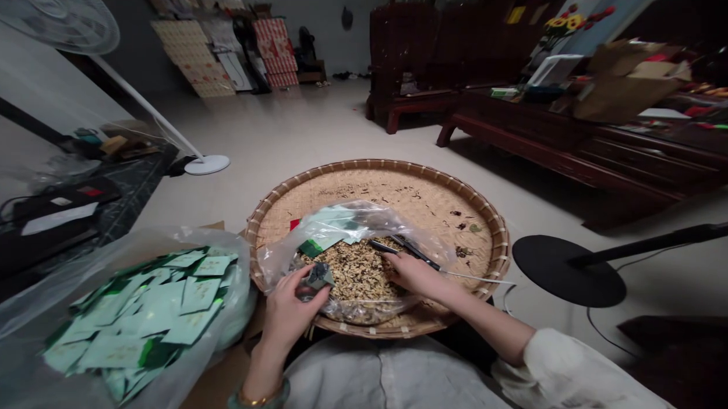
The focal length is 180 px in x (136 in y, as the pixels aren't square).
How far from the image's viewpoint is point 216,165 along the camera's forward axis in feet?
4.906

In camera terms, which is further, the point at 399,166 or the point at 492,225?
the point at 399,166

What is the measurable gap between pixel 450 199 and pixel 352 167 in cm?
39.1

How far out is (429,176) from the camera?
0.681m

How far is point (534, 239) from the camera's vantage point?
3.469 ft

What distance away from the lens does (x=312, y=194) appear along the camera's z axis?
0.669 metres

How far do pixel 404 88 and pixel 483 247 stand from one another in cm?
195.5

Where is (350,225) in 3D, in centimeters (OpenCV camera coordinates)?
(-3.6, 7.1, 46.9)

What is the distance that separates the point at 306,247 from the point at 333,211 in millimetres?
134

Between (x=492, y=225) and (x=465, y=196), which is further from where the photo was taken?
(x=465, y=196)

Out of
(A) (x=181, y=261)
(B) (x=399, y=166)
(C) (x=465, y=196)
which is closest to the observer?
(A) (x=181, y=261)

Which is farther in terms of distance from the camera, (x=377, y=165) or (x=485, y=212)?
(x=377, y=165)

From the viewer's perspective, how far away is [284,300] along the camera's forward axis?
0.246 metres

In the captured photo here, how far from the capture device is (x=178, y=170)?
149.1 cm

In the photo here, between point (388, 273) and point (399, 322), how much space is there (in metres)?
0.114

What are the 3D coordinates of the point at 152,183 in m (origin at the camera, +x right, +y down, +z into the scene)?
(-1.720, -0.225, 1.361)

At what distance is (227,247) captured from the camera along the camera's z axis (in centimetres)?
44.4

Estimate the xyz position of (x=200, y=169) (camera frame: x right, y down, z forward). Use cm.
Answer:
(-138.5, -39.3, 144.7)

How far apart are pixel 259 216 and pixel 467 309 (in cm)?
56.0

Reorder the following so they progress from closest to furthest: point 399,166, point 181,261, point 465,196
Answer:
1. point 181,261
2. point 465,196
3. point 399,166

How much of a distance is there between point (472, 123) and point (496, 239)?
4.705 ft

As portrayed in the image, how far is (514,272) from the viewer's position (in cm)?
89.8

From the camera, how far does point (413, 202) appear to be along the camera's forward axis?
24.19 inches
